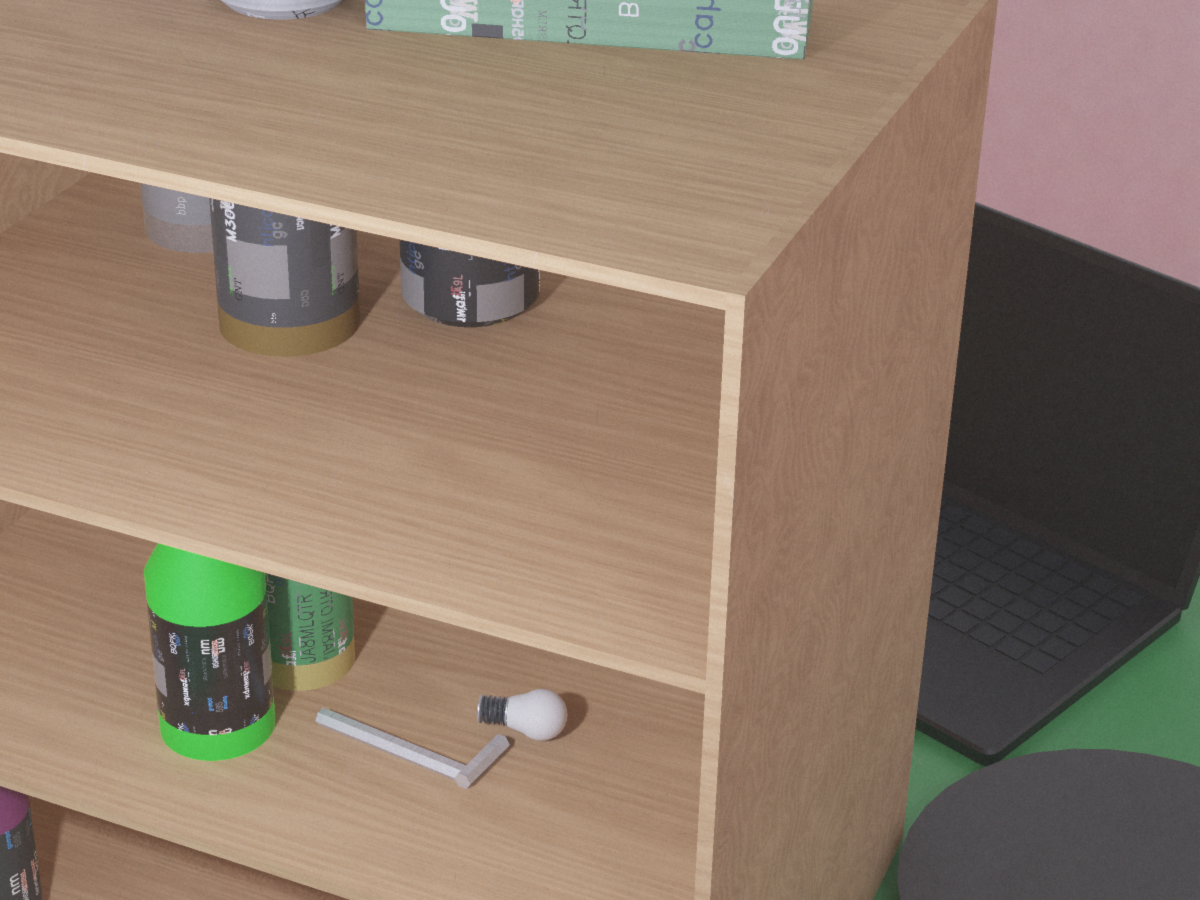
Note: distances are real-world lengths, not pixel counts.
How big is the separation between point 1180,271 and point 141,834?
2685 mm

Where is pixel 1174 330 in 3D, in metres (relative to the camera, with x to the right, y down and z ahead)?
(0.355, -0.074, 1.440)

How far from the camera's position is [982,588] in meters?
1.459

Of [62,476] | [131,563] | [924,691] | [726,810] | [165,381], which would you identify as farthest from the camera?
[924,691]

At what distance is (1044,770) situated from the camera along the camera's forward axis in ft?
4.281

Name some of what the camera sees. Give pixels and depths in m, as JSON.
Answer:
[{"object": "hex key", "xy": [415, 751], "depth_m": 1.058}]

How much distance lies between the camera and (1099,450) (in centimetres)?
147.8

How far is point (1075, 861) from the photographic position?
1257 mm

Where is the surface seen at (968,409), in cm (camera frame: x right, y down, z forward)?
(24.3, -2.7, 153.7)

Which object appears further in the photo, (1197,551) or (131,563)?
(1197,551)

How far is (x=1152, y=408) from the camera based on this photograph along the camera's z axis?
1.452m

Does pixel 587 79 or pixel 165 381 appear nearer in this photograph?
pixel 587 79

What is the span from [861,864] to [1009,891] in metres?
0.103

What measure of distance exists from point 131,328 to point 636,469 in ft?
0.849

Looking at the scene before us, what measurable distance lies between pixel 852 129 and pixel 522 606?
0.726ft

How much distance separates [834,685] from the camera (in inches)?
40.52

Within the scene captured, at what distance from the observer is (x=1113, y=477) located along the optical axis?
4.830 feet

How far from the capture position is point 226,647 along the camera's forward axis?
1.031m
